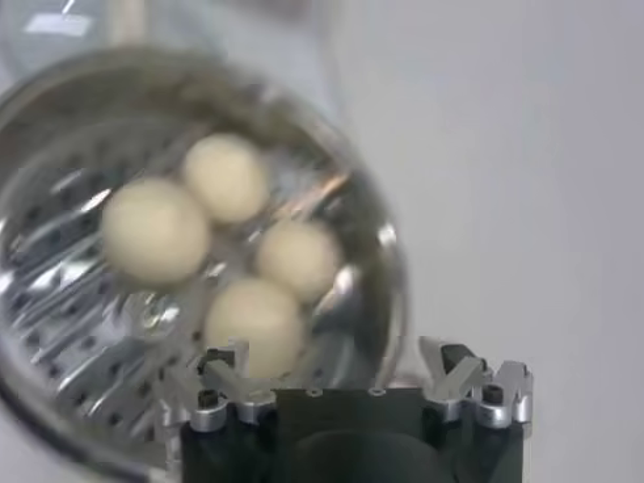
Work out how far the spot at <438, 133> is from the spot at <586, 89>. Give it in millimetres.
196 millimetres.
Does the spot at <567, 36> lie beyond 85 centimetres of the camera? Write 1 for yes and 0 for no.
0
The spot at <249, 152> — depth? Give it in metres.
0.351 metres.
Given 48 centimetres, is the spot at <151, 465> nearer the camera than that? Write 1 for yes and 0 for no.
1
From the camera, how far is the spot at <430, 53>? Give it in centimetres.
63.2 centimetres.
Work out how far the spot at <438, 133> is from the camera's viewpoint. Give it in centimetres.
61.3 centimetres.
